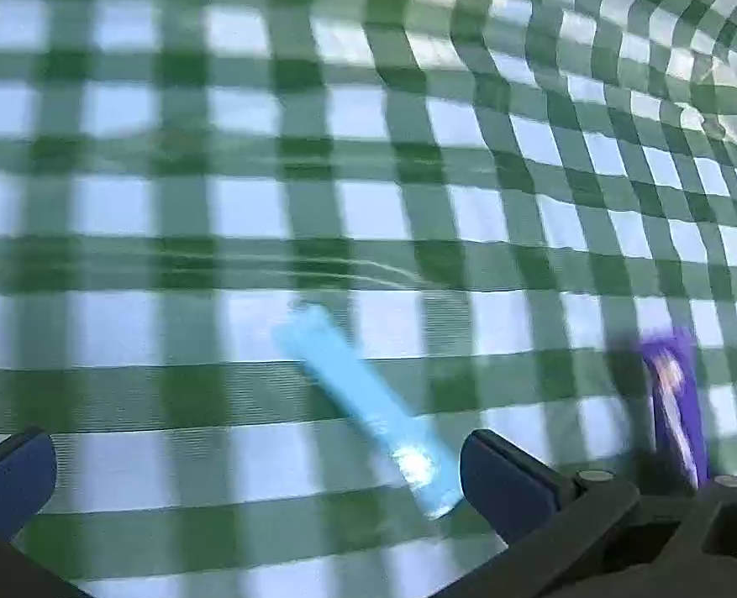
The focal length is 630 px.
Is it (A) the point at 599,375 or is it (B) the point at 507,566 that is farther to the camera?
(A) the point at 599,375

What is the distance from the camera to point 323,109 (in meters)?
0.308

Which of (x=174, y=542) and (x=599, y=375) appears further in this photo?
(x=599, y=375)

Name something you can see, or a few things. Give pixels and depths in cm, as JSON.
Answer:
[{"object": "slim light-blue wrapper", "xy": [365, 406], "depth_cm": 26.0}]

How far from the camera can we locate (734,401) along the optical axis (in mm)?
352

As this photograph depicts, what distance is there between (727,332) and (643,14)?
256 mm

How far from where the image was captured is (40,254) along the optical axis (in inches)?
9.09

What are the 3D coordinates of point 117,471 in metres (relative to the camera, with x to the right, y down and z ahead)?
(-0.092, 0.066, 0.214)

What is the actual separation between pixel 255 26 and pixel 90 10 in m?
0.090

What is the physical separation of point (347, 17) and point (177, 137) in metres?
0.133

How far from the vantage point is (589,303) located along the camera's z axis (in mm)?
328

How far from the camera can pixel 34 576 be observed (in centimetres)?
6.1

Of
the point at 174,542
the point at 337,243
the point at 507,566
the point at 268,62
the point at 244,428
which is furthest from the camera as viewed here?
the point at 268,62

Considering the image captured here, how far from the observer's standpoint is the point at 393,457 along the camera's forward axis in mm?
258

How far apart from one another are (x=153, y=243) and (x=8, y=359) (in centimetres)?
7.8

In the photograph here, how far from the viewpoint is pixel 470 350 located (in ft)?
0.947

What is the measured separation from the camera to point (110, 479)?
0.697ft

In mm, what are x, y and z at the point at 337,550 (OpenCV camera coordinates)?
(-10, 100, 235)
